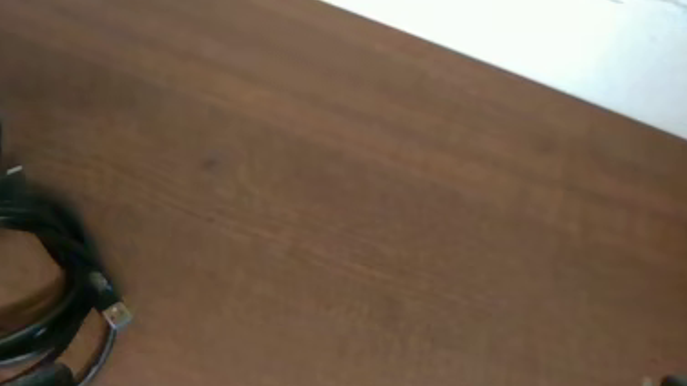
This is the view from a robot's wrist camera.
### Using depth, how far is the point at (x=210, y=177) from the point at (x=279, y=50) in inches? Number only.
5.5

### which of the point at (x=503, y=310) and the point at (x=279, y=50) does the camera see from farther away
point at (x=279, y=50)

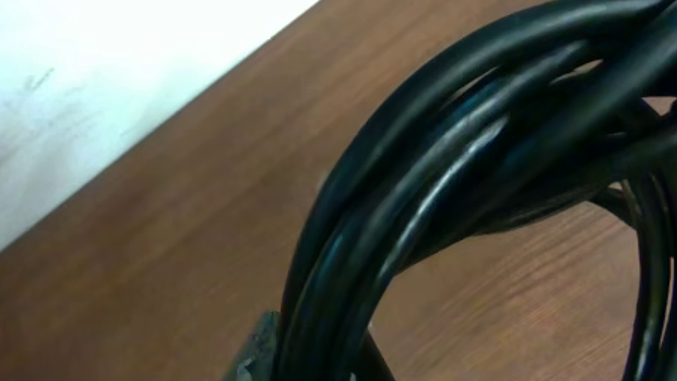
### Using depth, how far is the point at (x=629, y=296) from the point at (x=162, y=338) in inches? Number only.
19.1

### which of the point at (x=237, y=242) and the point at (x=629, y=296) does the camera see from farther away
point at (x=237, y=242)

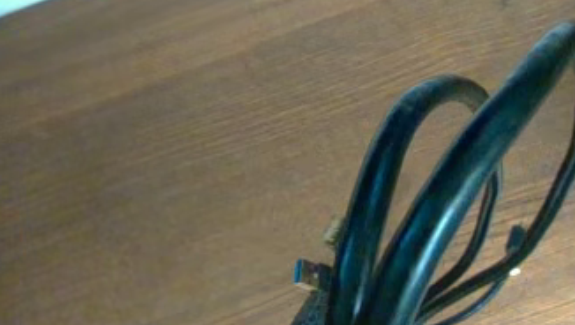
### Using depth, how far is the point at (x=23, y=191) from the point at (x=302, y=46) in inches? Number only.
12.6

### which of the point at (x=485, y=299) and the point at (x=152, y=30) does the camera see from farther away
point at (x=152, y=30)

